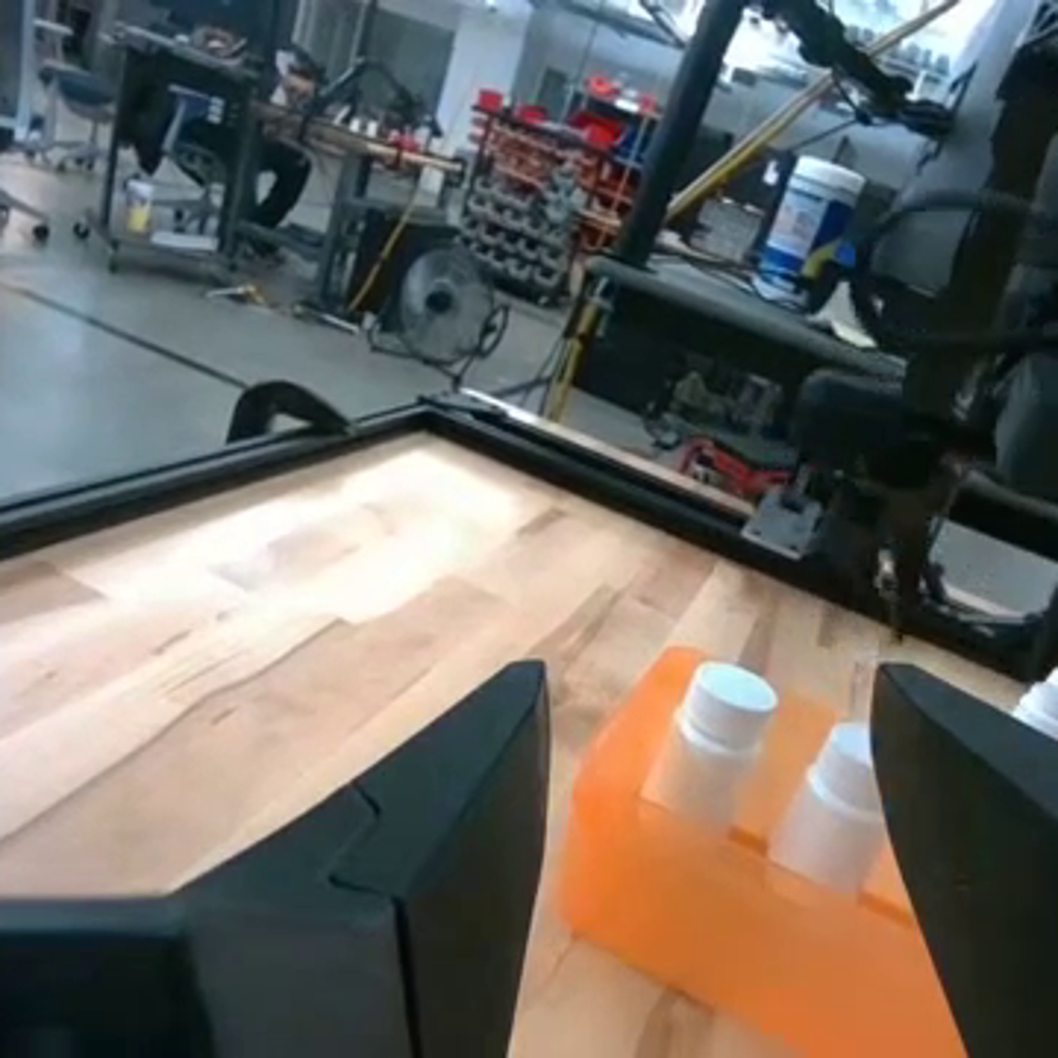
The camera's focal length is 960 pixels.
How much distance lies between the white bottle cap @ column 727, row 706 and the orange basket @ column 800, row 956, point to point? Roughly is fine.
approximately 11 cm

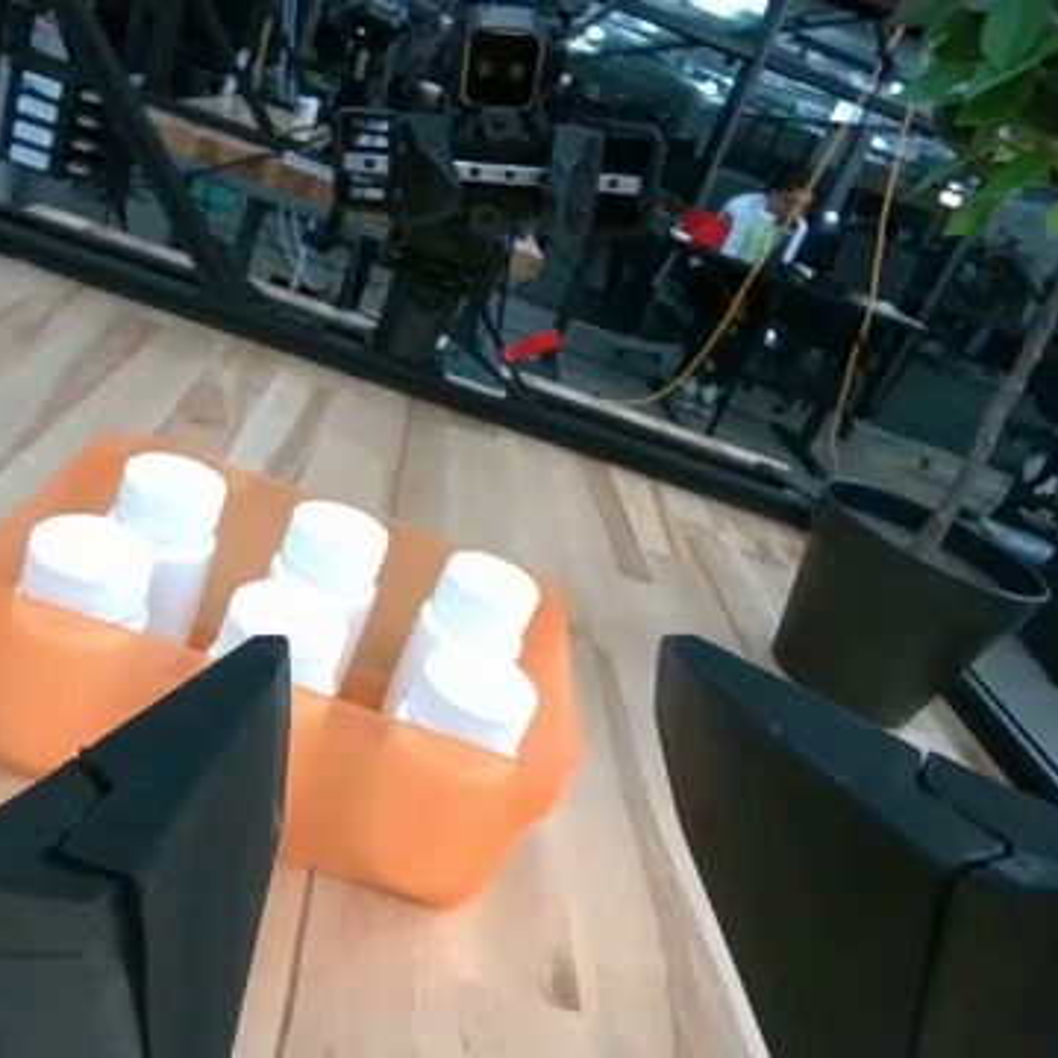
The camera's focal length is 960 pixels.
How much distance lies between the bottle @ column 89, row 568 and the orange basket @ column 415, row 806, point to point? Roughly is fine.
approximately 11 cm

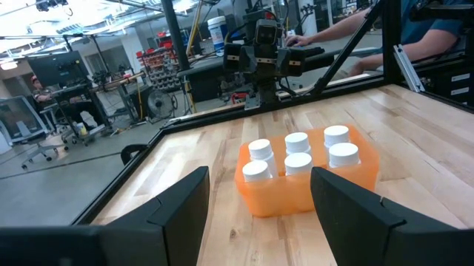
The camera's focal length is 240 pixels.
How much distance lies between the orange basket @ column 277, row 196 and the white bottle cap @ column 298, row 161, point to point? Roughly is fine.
approximately 5 cm

